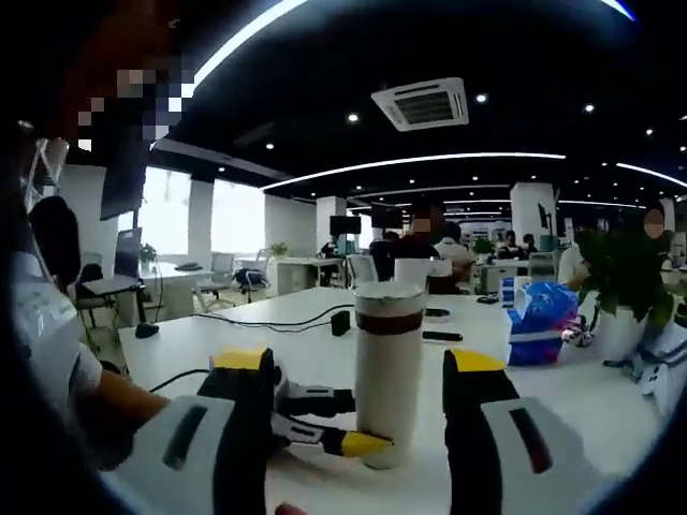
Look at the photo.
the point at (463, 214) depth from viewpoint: 5.59 metres
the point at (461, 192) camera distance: 5.48 metres
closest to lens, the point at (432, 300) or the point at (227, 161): the point at (432, 300)
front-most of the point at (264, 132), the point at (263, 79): the point at (263, 79)
